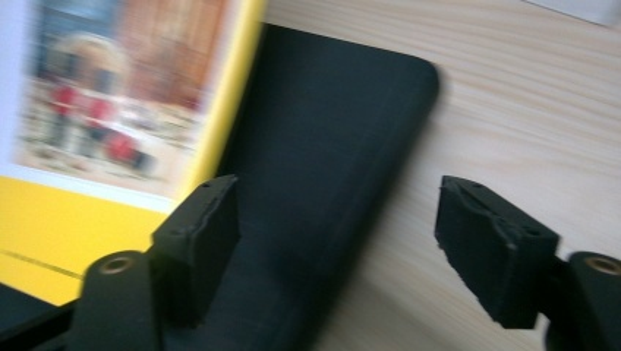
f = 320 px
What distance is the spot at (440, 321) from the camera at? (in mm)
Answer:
128 mm
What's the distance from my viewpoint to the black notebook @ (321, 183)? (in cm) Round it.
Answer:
13 cm
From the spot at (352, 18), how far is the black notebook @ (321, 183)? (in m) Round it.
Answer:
0.14 m
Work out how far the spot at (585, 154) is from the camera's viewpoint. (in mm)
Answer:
144 mm
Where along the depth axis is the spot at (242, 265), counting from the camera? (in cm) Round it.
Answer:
12 cm
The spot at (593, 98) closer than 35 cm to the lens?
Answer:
Yes
